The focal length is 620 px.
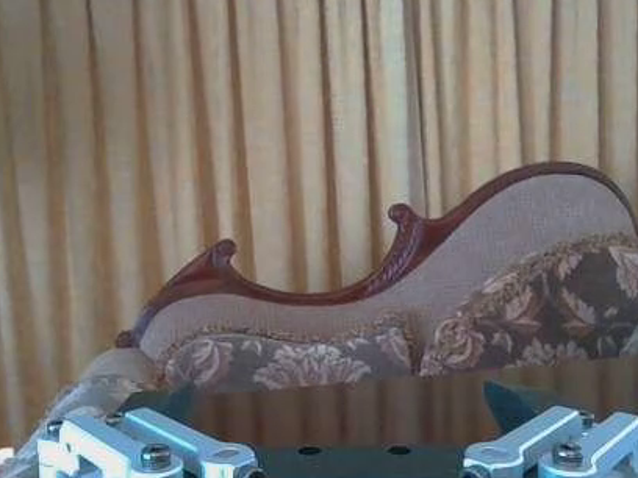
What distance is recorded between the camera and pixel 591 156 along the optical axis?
8.436 ft

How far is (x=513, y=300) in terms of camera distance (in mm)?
1735

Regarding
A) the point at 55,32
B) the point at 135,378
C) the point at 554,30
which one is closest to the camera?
the point at 135,378

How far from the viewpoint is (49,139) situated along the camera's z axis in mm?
2311

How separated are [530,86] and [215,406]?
2290mm

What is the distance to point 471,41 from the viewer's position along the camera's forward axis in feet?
8.376

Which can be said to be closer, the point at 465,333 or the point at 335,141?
the point at 465,333

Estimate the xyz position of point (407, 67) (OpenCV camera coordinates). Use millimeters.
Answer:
(347, -673, 2438)

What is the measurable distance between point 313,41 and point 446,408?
2005 millimetres

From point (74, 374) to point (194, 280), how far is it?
0.880 meters

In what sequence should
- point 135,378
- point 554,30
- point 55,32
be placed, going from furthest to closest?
1. point 554,30
2. point 55,32
3. point 135,378

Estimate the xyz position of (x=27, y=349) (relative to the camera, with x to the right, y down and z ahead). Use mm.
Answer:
(-1127, 427, 2346)

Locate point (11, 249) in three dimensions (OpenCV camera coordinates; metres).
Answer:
(-1.165, 0.039, 2.307)

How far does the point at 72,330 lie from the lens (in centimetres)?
239.2

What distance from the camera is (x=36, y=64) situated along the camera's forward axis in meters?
2.281

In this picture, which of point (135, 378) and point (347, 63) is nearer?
point (135, 378)

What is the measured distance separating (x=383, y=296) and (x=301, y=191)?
26.74 inches

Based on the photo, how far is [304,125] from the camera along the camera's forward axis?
2.432 metres

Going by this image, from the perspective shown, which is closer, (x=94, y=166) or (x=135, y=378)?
(x=135, y=378)

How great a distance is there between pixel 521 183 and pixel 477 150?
0.619m

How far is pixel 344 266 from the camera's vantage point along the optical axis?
2.502m

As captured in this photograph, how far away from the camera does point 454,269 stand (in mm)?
1941

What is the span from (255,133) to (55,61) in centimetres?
79.0
